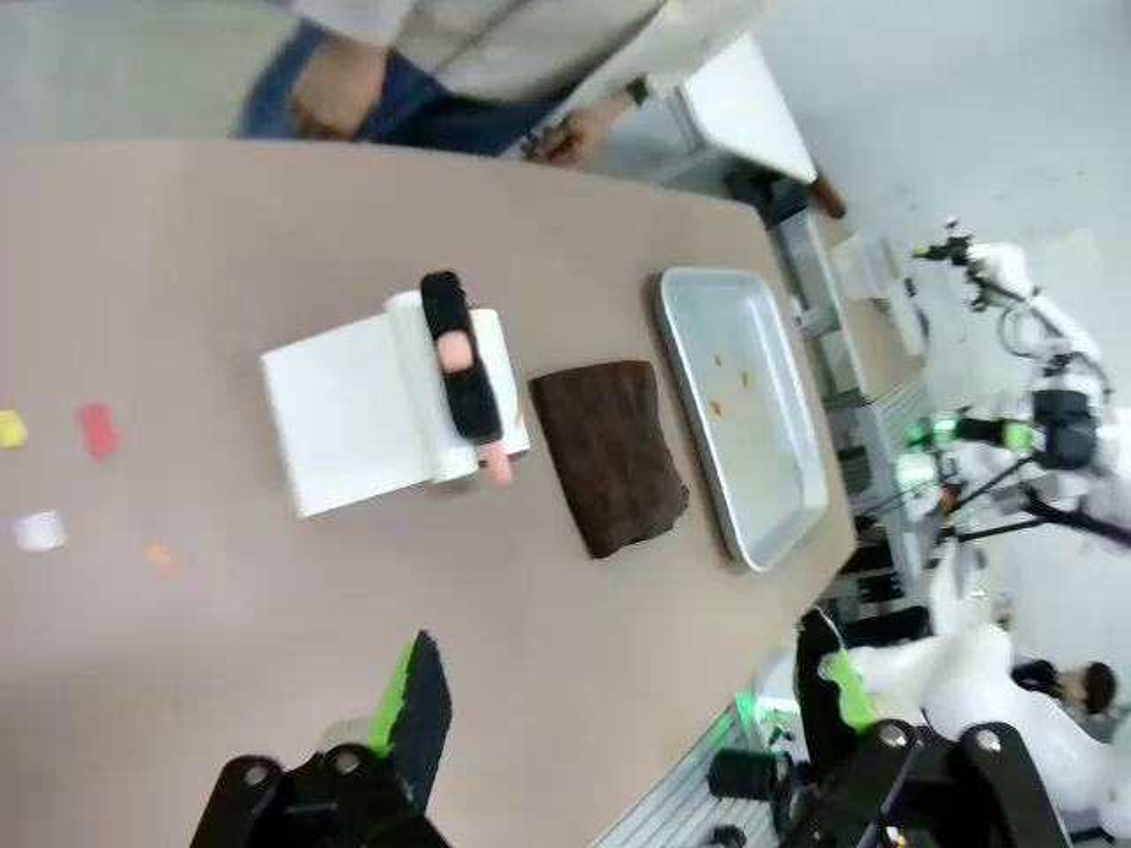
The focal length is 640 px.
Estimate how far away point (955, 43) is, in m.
2.655
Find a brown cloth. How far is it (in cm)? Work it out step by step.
Position in the image: (626, 493)
Edge pixels: (587, 366), (643, 539)
Apparent size = sqrt((643 - 587)^2 + (539 - 366)^2) = 182 px
Physical size ≈ 16.4 cm
Depth = focal length * physical size / apparent size = 640 * 16.4 / 182 = 57.7 cm
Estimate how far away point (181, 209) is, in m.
0.339
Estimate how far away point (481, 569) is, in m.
0.454
